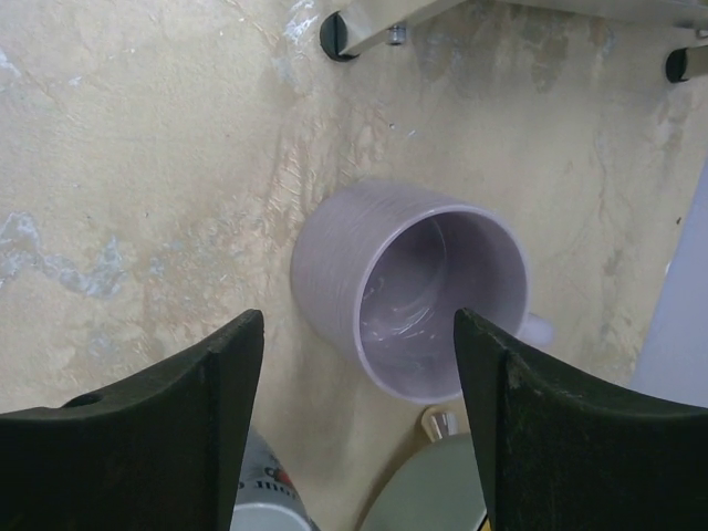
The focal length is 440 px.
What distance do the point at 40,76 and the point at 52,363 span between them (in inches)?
5.27

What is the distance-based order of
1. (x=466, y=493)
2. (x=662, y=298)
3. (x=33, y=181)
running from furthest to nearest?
(x=662, y=298)
(x=466, y=493)
(x=33, y=181)

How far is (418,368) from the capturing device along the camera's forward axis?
0.223 meters

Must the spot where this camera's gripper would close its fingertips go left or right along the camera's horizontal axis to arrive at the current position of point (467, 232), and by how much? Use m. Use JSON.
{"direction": "right", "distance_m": 0.054}

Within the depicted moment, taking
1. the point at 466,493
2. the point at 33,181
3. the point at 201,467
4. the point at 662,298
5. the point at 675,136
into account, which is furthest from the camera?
the point at 662,298

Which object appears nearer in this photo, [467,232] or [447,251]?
[467,232]

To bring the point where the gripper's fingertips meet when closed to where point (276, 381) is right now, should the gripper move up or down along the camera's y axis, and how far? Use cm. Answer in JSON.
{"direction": "down", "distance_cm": 5.0}

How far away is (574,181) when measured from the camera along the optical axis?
1.014ft

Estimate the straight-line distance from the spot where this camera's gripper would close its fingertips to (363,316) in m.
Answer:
0.119

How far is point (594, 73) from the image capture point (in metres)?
0.293

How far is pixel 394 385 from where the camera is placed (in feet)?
0.633

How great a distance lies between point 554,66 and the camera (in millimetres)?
280

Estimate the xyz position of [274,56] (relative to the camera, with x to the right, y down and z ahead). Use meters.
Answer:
(-0.044, -0.108, 0.218)

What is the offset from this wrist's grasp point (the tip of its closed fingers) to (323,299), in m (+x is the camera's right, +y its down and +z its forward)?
(-0.016, -0.003, 0.051)

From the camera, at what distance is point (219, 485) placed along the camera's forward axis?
0.334 feet

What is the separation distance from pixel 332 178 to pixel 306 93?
1.83 inches

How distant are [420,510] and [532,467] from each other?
19.4 centimetres

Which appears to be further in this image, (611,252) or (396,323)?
(611,252)

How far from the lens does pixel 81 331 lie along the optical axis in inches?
8.47

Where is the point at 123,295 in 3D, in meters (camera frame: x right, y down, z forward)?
(-0.121, 0.012, 0.218)

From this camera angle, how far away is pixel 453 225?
225mm

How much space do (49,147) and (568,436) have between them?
22.9 centimetres

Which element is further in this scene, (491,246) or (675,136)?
(675,136)

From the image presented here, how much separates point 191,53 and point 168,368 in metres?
0.171

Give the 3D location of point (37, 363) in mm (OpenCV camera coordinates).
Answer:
(-160, 45, 211)

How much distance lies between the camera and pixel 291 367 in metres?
0.261

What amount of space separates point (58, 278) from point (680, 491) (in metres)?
0.241
